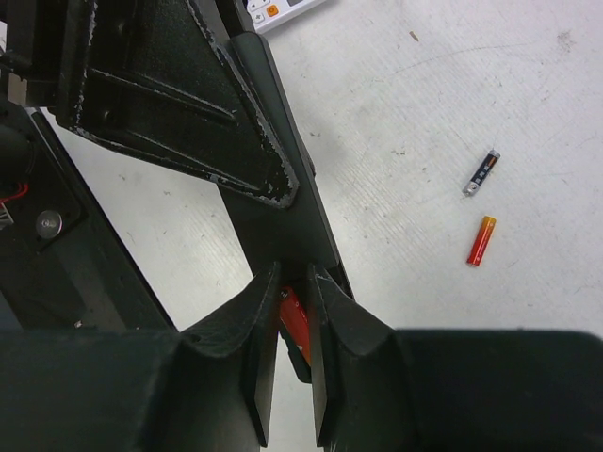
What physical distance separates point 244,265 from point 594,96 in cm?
34.0

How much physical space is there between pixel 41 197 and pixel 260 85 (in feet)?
1.17

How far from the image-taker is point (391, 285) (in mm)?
324

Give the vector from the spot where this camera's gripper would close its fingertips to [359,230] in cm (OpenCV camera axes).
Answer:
(5.7, -1.4, 18.4)

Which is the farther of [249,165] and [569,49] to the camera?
[569,49]

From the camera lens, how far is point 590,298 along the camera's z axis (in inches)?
11.74

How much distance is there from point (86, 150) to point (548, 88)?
44.9 cm

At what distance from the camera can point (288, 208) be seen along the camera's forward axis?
14.5 centimetres

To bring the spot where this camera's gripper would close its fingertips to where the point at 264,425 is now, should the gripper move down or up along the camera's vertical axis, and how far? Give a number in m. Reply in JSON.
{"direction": "down", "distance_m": 0.029}

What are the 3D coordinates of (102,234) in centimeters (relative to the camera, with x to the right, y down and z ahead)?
(-20.0, 0.9, 37.4)

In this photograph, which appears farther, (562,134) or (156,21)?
(562,134)

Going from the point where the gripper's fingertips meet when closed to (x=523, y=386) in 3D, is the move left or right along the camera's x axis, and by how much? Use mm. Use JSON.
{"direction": "right", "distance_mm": 22}

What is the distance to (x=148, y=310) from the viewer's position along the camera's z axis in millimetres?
357

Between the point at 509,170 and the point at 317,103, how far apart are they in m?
0.18

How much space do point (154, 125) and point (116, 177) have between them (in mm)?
278

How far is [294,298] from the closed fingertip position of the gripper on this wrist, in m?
0.01

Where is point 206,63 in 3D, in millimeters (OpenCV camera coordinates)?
(-31, -55, 125)

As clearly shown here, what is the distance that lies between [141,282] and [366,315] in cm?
32.3

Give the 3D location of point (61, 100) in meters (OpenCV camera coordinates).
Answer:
(-0.080, -0.042, 0.124)

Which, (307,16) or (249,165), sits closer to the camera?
(249,165)

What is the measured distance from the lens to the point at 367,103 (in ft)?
1.13

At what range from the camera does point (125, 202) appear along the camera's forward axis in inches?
14.69

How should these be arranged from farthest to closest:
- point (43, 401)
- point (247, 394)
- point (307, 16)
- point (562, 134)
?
point (307, 16) > point (562, 134) > point (247, 394) > point (43, 401)

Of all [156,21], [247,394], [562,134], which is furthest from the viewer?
[562,134]

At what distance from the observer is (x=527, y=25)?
0.33 m

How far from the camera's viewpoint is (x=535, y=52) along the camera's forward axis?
12.81 inches

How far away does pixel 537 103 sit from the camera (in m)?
0.32
